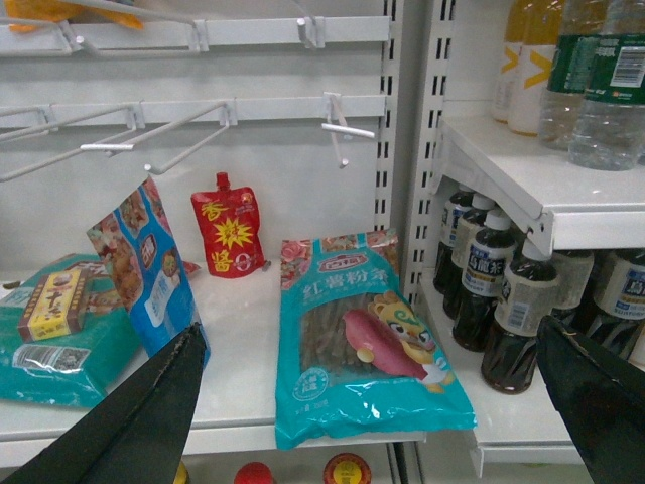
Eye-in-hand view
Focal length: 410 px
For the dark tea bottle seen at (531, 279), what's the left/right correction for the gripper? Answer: 21.7 centimeters to the right
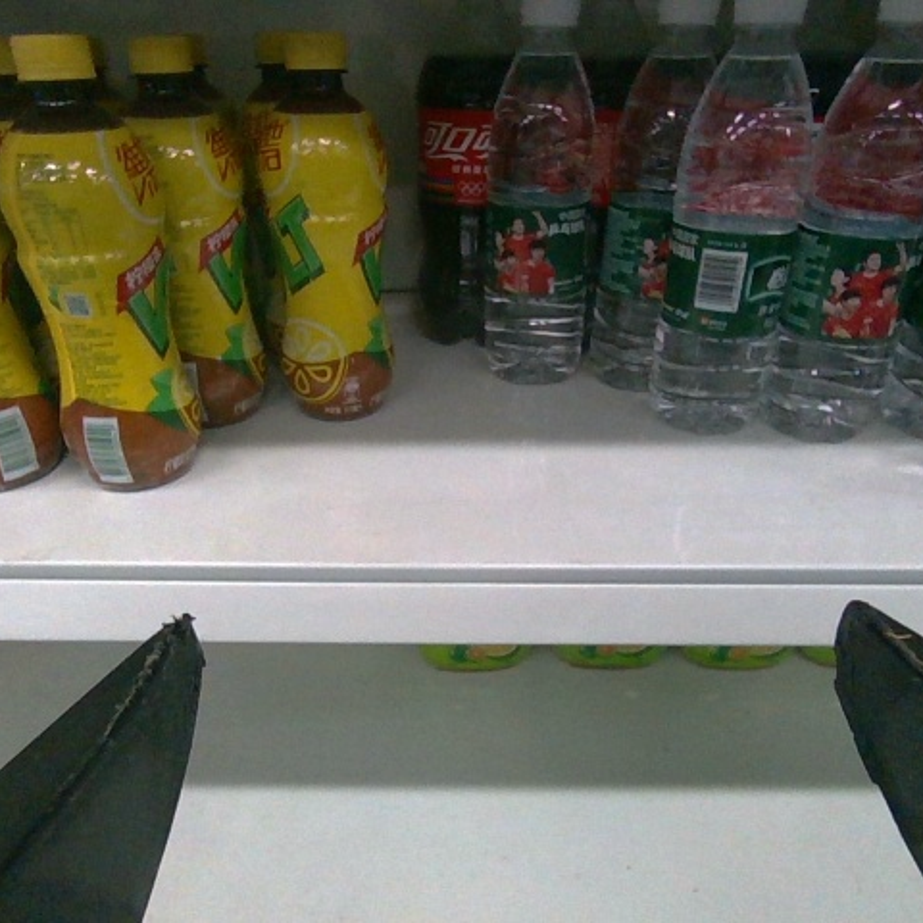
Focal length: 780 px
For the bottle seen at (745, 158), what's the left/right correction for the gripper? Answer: 14.2 centimeters to the right
